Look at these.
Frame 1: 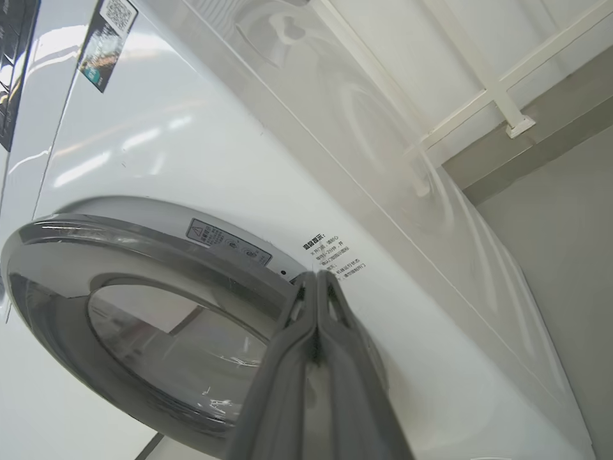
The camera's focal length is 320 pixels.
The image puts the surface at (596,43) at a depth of 38.1 inches.
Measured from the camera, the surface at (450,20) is 36.7 inches away.
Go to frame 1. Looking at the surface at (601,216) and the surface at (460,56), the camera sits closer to the surface at (601,216).
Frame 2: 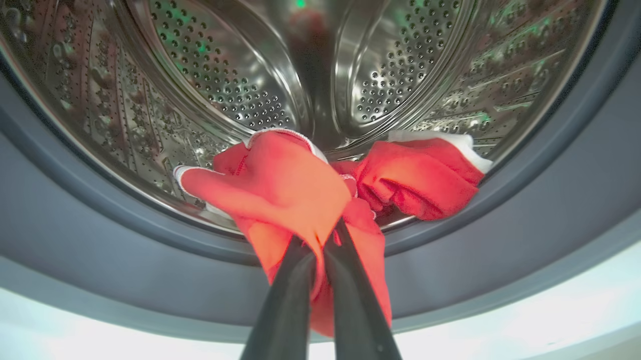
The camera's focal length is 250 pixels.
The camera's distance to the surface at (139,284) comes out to 6.4 inches.
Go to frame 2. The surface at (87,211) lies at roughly 6.5 inches from the camera.
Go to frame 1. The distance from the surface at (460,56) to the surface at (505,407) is 42.0 inches.
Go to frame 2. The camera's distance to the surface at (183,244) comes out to 7.8 inches.
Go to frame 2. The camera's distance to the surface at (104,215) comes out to 6.8 inches.
